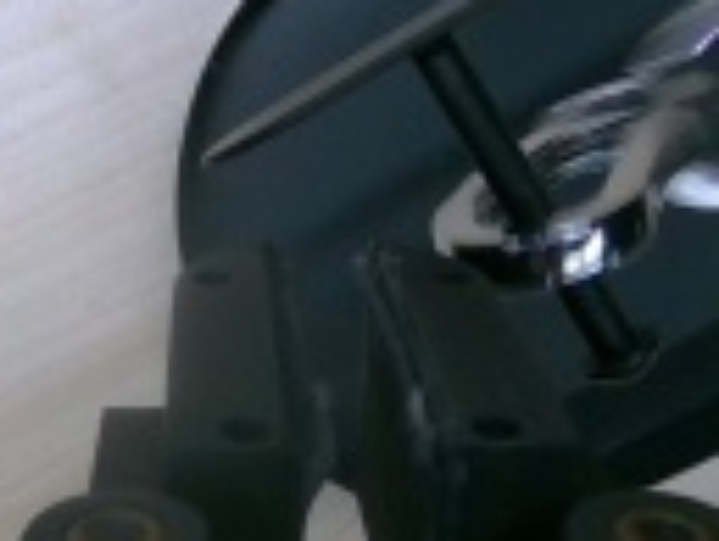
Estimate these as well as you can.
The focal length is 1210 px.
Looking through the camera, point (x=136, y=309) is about 30cm away.
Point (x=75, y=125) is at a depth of 30cm.
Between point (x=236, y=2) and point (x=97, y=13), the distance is 3cm.
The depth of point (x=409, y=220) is 31cm.
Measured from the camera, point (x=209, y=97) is 30cm away.
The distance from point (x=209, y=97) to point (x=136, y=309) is 6cm.
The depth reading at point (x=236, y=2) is 30cm.
